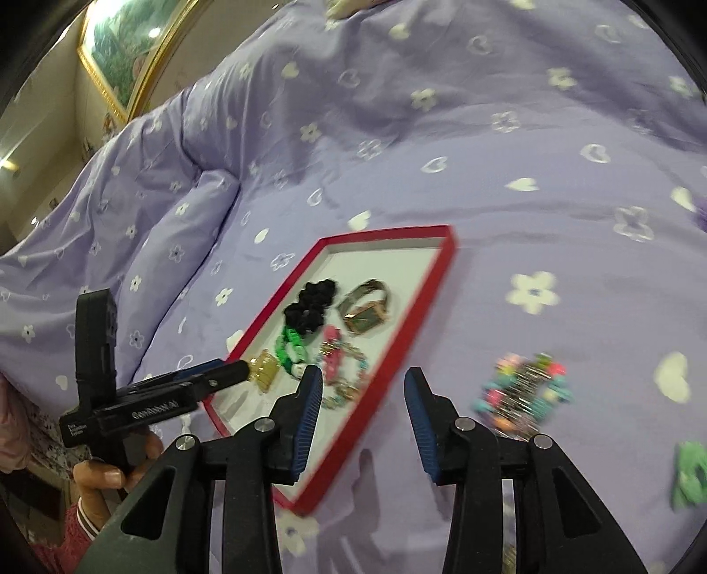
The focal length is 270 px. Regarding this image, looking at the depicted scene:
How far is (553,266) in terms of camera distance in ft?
0.626

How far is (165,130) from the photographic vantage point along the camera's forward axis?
0.617 metres

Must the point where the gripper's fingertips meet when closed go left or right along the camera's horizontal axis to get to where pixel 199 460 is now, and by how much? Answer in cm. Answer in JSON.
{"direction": "left", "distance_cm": 4.9}

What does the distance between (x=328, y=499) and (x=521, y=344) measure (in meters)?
0.180

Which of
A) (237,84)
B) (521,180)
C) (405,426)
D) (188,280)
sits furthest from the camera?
(188,280)

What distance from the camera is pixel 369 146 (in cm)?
43.7

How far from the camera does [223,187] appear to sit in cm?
66.6

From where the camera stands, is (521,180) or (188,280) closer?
(521,180)

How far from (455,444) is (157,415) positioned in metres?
0.170

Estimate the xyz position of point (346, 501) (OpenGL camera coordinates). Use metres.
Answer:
(-0.009, -0.138, -0.152)

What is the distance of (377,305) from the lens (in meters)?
0.247

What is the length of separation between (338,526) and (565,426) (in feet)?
0.529

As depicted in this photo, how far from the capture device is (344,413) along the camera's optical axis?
20.8 cm

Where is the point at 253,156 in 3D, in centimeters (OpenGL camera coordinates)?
(-27.4, 38.1, -59.5)

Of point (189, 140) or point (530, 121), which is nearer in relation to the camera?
point (530, 121)

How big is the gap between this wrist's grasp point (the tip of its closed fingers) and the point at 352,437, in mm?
75

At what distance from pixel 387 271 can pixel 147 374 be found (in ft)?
1.817

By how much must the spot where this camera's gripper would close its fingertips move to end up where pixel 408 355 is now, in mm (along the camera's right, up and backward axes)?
(39, -6, -87)

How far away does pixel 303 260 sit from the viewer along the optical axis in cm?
38.0

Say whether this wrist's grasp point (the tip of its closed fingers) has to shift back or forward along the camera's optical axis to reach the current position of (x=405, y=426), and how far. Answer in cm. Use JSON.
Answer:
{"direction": "forward", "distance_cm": 4.8}

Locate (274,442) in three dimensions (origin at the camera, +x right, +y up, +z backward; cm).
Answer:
(-2.7, -4.4, -7.4)

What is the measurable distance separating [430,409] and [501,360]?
116 millimetres

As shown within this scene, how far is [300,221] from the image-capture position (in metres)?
0.487

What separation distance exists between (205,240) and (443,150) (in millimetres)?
627

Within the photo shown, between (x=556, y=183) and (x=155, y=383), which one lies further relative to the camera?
(x=556, y=183)

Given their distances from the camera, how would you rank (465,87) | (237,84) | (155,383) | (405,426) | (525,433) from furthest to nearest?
(237,84), (465,87), (155,383), (405,426), (525,433)

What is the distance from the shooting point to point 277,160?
549 mm
